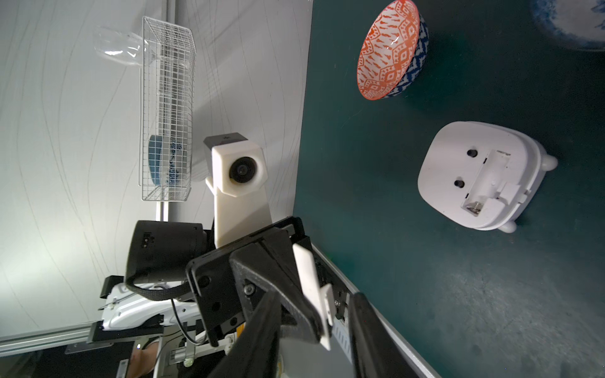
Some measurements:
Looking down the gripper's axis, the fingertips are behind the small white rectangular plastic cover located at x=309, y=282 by 1.3 cm.
